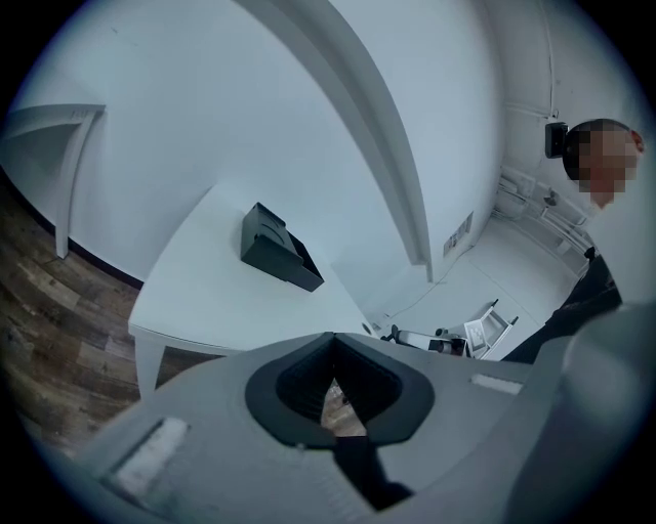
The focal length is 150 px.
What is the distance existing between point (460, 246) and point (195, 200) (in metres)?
2.374

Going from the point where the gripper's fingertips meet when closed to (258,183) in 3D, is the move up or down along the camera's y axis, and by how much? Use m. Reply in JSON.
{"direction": "up", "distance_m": 0.360}

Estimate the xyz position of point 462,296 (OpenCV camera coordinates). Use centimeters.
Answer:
(167.6, 46.4, 155.7)

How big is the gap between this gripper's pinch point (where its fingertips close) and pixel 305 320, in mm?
263

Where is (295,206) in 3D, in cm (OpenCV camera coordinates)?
(-15.2, -24.5, 68.1)

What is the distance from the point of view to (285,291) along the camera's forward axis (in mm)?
375

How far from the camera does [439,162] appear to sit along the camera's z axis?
646 mm

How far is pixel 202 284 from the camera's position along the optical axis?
0.632 ft

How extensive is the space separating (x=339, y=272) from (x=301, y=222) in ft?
1.630

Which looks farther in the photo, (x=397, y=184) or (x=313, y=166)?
(x=397, y=184)

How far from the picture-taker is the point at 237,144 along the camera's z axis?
43.7cm

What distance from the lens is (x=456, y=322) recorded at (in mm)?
1482

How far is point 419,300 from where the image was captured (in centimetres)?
185.3

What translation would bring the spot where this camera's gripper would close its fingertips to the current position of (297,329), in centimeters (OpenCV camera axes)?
(-7.3, 9.2, 19.3)

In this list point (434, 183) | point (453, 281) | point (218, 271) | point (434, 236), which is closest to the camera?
point (218, 271)

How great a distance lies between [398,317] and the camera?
76.03 inches

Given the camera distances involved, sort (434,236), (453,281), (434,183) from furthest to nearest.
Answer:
(453,281), (434,236), (434,183)

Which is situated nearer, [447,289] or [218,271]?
[218,271]

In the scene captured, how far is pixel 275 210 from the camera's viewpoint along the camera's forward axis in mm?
653

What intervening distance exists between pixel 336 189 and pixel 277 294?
577mm

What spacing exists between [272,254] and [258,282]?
0.071 meters

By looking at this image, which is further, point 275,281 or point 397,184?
point 397,184

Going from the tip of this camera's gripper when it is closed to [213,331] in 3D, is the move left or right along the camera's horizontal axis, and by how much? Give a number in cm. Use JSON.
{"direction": "left", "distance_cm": 15.2}

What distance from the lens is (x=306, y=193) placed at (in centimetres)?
66.7

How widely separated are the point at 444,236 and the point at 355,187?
0.980 metres

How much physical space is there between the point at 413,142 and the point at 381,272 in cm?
103.6

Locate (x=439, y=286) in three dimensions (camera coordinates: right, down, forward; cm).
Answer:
(146.4, 35.6, 178.8)
